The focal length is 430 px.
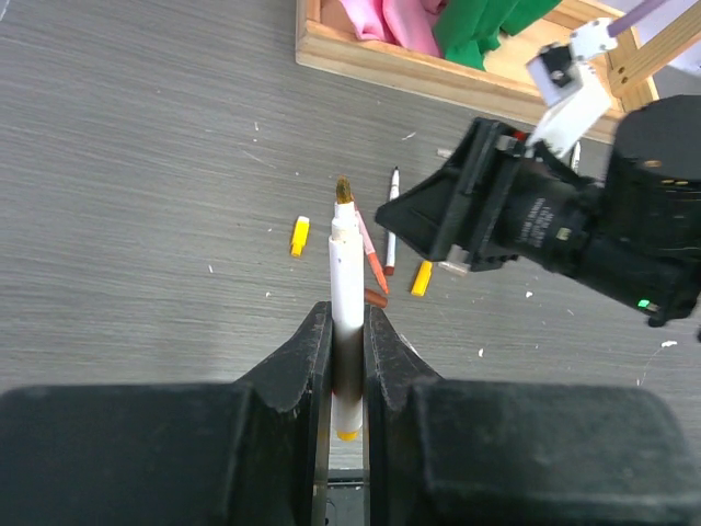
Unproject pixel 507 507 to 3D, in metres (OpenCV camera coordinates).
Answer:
(0.011, 0.017, 0.029)

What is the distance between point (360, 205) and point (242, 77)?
19.2 cm

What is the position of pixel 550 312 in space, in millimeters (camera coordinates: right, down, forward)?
(243, 58, 519)

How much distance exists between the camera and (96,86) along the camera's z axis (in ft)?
1.34

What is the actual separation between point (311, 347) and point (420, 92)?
51.9cm

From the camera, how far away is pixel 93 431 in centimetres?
3.3

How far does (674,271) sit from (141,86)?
18.29 inches

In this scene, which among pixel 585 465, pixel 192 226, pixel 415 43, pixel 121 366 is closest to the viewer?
pixel 585 465

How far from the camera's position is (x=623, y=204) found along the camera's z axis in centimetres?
20.0

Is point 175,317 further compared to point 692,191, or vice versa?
point 175,317

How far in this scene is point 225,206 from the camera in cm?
41.5

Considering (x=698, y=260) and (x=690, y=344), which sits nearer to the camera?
(x=698, y=260)

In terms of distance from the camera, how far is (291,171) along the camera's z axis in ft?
1.49

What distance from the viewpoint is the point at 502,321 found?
0.49 metres

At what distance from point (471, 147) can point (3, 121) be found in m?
0.39

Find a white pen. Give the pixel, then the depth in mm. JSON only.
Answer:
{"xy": [347, 256], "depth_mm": 112}

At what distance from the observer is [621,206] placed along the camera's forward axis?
202mm

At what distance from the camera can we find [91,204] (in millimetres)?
373
